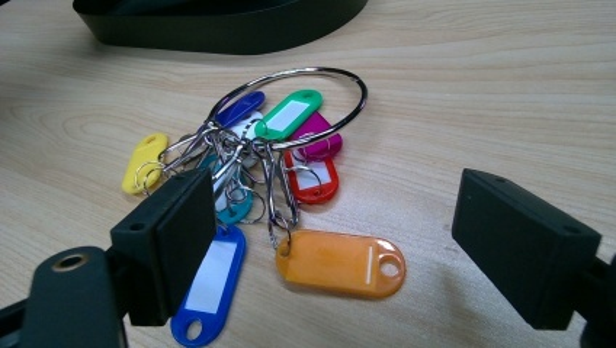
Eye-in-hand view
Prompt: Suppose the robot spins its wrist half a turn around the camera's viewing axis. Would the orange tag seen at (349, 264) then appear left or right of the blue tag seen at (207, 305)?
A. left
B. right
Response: A.

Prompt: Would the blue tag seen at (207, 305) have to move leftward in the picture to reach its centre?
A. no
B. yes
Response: A.

